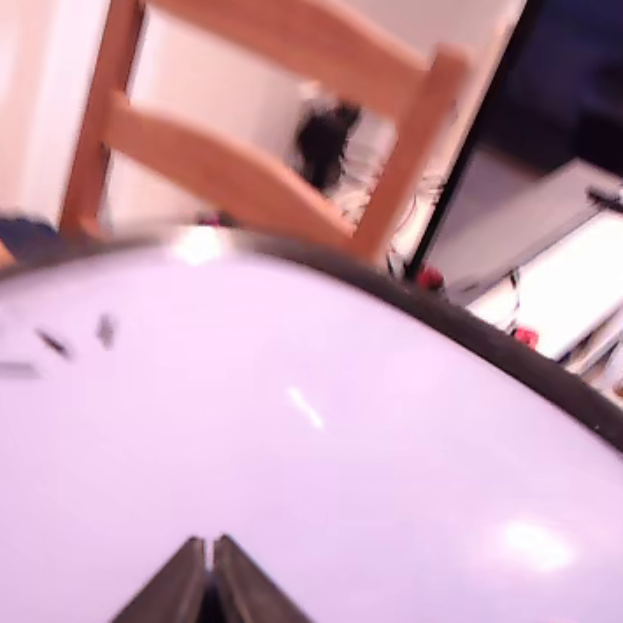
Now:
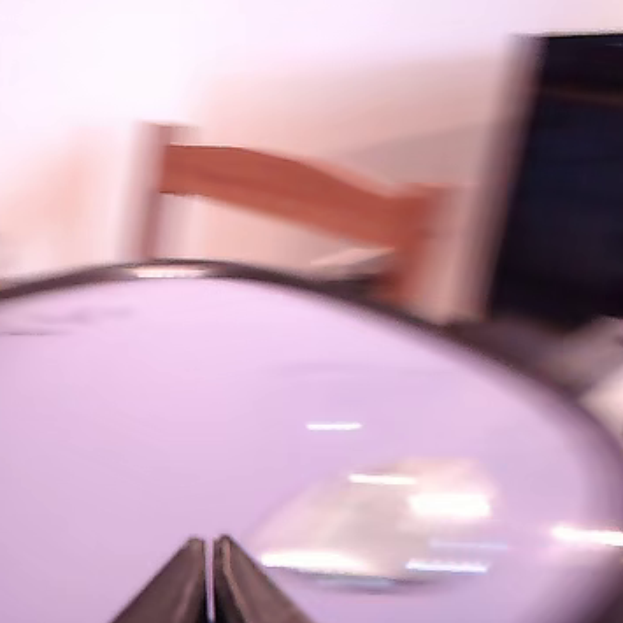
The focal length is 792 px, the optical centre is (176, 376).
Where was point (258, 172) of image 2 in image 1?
[258, 5]
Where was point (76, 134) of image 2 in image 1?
out of view
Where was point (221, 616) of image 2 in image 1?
on the gripper
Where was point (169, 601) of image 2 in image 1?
on the gripper
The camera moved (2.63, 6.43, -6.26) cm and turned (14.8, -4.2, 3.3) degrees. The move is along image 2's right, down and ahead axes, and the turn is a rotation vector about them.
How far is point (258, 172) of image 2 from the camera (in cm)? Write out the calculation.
Match in image 1: (258, 5)
Lens distortion: small
Without the rotation = (258, 5) rotated by (-14.8, 4.2, -3.3) degrees = (294, 225)
Parallax in y = 225 − 172 = 53 px
Pixels from centre = 225 − 376 = -151 px
Depth = (focal length × move down − pixels from centre × move ahead) / parallax = (792 × 6.43 − (-151) × (-6.26)) / 53 = (5092.56 − 945.26) / 53 = 4147.3 / 53 = 78.3 cm
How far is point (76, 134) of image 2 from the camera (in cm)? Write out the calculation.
Match in image 1: out of view, so can't triangulate
Depth ≈ 84.6 cm
